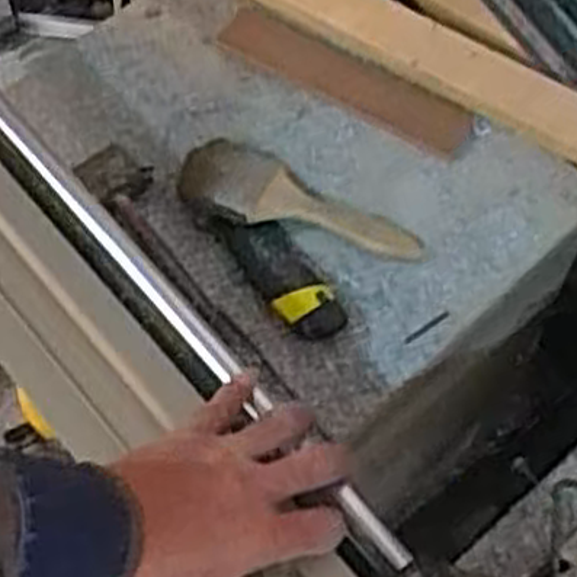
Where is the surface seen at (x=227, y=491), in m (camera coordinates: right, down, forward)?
(-0.029, 0.098, 0.540)

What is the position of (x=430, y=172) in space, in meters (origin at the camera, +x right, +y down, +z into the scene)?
(0.110, -0.090, 0.842)

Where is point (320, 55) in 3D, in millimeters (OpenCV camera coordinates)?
(26, -187, 876)

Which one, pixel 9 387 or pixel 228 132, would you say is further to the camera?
pixel 228 132

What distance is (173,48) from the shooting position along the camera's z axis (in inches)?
35.38

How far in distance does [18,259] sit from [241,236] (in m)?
0.16

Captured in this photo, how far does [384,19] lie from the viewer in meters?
0.87

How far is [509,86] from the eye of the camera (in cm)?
84.7

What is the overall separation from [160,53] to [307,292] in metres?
0.26

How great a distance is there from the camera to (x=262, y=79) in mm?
879

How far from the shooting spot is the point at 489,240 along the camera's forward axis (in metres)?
0.81

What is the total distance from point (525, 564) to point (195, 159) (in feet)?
1.22

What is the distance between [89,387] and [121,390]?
0.03m

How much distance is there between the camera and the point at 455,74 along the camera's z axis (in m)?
0.86

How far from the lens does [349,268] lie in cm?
80.8

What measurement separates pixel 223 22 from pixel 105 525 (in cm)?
50.2

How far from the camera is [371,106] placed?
861mm

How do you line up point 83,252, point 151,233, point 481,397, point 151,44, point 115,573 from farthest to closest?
point 481,397, point 151,44, point 151,233, point 83,252, point 115,573

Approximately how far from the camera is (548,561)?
0.71 m

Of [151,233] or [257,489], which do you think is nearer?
[257,489]

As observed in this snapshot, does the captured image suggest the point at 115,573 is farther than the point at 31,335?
No

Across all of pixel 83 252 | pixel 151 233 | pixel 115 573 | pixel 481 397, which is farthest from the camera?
pixel 481 397

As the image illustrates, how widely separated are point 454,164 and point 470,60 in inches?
3.45
